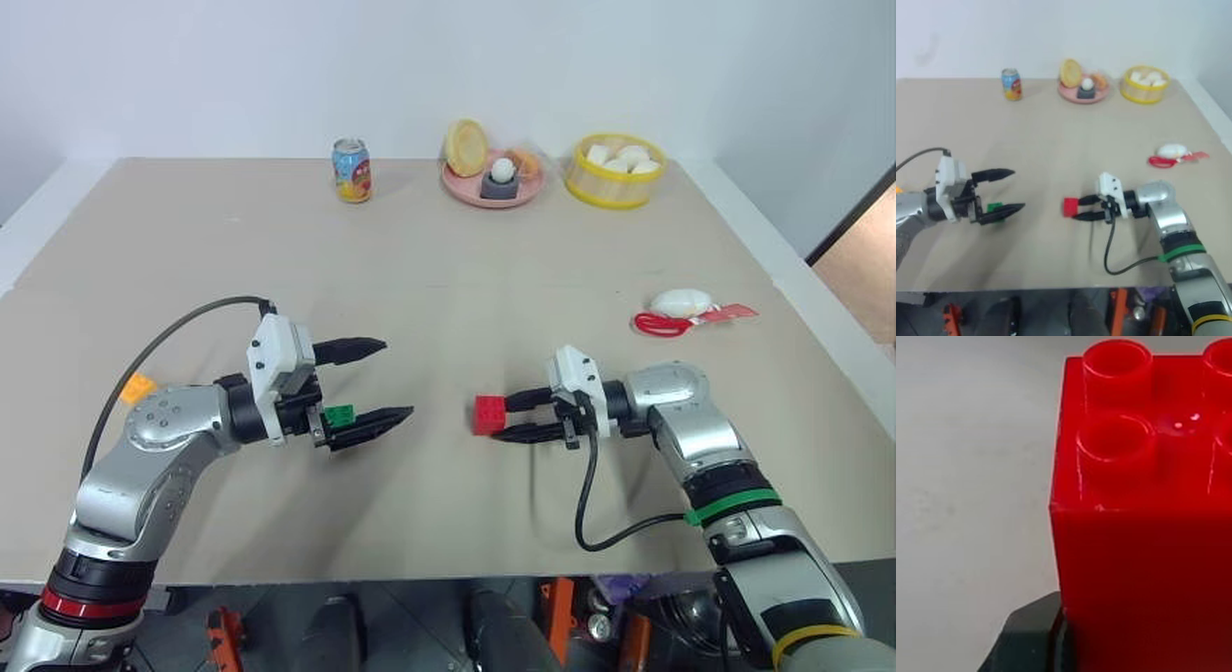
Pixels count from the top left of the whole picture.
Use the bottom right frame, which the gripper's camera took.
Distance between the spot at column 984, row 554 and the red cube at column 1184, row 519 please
About 0.059 m.
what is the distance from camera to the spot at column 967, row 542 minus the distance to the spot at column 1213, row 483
0.051 m more distance.
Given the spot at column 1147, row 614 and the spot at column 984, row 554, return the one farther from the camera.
It's the spot at column 984, row 554.
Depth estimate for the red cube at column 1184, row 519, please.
Looks like 0.071 m.
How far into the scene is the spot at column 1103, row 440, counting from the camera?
Around 0.076 m.
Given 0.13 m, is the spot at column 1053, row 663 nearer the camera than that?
Yes
